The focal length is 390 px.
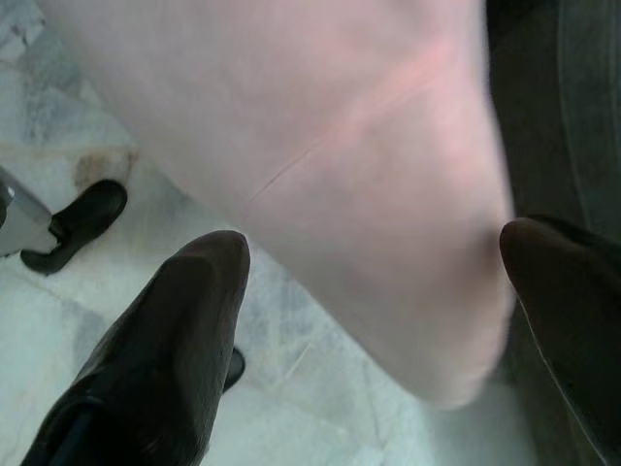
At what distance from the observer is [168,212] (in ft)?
2.188

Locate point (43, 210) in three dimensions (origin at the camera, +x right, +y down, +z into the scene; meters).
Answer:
(-0.355, -0.020, 0.522)

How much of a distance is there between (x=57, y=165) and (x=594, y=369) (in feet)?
2.554

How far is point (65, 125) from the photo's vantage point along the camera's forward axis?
67.5 cm

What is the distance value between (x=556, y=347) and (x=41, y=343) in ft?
2.490

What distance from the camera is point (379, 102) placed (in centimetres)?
9.4

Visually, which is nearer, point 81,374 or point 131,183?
point 81,374

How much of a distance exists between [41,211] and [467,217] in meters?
0.575

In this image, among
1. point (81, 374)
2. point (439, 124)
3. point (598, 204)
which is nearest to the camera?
point (81, 374)

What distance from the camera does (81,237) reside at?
0.626 meters

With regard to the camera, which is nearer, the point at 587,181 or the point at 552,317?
the point at 552,317

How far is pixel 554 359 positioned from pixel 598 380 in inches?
0.42

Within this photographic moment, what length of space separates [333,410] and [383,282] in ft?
2.066

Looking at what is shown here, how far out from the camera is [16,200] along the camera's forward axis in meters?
0.454

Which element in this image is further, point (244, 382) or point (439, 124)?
point (244, 382)

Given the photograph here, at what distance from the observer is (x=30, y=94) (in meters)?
0.680

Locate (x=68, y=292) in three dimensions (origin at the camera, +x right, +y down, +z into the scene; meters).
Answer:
(-0.399, 0.112, 0.647)

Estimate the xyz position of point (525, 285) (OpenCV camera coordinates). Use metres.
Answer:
(0.050, 0.014, 0.090)

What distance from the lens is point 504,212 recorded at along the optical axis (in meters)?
0.095

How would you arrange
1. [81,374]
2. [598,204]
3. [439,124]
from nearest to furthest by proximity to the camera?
1. [81,374]
2. [439,124]
3. [598,204]

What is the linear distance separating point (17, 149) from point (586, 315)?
82.2 centimetres

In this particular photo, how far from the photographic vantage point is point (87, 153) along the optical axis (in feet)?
2.201

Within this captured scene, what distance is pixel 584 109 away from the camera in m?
0.345
